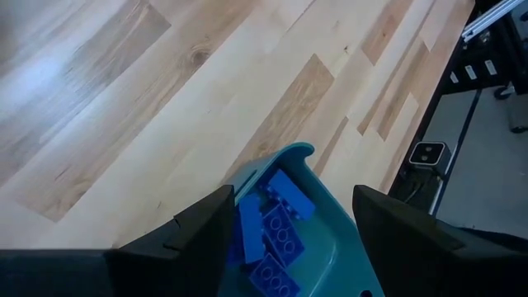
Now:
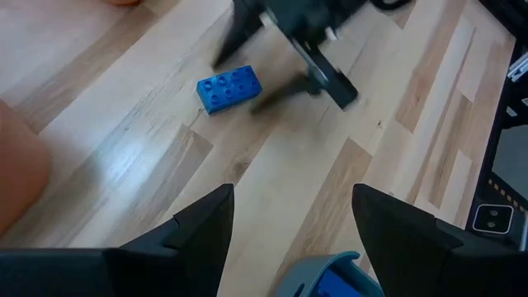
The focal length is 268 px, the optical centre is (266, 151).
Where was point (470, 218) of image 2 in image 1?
[409, 153]
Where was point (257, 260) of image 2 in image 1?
[209, 155]
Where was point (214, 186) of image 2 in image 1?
[169, 69]
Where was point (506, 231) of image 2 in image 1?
[435, 163]
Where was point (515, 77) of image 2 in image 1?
[467, 38]
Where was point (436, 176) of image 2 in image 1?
[387, 111]
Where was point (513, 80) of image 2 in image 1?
[465, 40]
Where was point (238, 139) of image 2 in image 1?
[201, 24]
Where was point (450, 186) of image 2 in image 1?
[396, 123]
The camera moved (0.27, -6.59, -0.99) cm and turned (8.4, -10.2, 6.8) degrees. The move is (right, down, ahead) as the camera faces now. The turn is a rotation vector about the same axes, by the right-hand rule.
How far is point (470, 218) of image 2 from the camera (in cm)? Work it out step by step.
In image 1: (409, 153)
Lens distortion: small
Without the rotation = (409, 153) rotated by (-8.4, 10.2, -6.8) degrees = (481, 173)
Disparity in y = 173 - 218 = -45 px
Pixels from centre = 173 - 151 = 22 px
Depth = (focal length * move down - pixels from centre * move ahead) / disparity = (268 * (-6.59) - 22 * (-0.99)) / (-45) = (-1766.12 - (-21.78)) / (-45) = -1744.34 / (-45) = 38.8 cm
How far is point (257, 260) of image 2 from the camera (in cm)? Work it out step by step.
In image 1: (209, 155)
Lens distortion: small
Without the rotation = (209, 155) rotated by (-8.4, 10.2, -6.8) degrees = (260, 198)
Disparity in y = 198 - 260 = -62 px
Pixels from centre = 198 - 151 = 47 px
Depth = (focal length * move down - pixels from centre * move ahead) / disparity = (268 * (-6.59) - 47 * (-0.99)) / (-62) = (-1766.12 - (-46.53)) / (-62) = -1719.59 / (-62) = 27.7 cm
